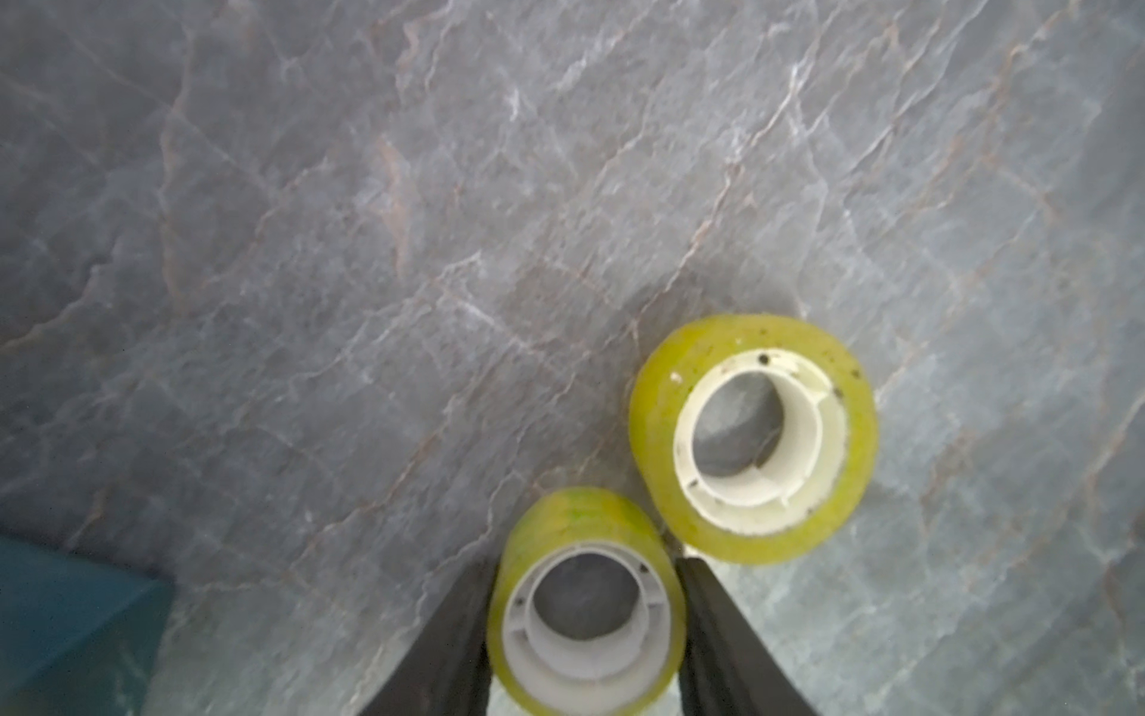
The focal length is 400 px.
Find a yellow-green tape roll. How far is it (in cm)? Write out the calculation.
Pixel: (606, 675)
Opposite edges: (491, 601), (683, 601)
Apparent size = 683 − 491 = 192 px
True size ≈ 3.8 cm
Depth = focal length × true size ÷ apparent size = 400 × 3.8 ÷ 192 = 7.9 cm
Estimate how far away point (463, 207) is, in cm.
8.8
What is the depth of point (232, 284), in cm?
8.8
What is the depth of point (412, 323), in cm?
9.1
